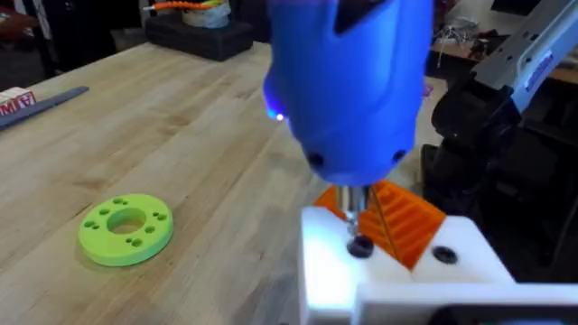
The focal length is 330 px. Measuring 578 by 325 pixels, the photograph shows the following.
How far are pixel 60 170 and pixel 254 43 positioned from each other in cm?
66.5

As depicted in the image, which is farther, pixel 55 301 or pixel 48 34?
pixel 48 34

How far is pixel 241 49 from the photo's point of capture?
33.73 inches

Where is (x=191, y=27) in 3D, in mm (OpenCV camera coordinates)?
(-233, -337, 802)

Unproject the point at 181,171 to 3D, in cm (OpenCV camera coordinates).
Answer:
(-14.3, 0.7, 44.8)

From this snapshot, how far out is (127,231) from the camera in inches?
13.78

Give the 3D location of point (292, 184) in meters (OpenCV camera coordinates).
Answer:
(0.008, 0.026, 0.448)

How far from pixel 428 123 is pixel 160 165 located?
1.634 ft

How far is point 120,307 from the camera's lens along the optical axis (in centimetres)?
28.7

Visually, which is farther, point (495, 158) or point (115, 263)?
point (495, 158)

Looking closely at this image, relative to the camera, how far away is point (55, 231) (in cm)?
34.6

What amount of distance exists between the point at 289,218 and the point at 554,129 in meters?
1.115

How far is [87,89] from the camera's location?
0.612 m

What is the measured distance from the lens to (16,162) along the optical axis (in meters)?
0.429

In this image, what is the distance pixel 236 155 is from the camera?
0.490 meters

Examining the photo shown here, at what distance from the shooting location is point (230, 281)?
1.050 feet

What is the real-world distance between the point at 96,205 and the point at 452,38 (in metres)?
1.654

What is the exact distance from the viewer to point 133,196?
0.372 metres

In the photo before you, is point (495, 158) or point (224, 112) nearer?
point (495, 158)

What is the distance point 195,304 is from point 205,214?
0.115 meters

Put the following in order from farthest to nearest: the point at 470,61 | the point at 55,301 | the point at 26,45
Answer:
the point at 26,45, the point at 470,61, the point at 55,301

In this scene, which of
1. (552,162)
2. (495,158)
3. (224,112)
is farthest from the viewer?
(552,162)

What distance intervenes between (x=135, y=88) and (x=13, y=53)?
2.705 meters
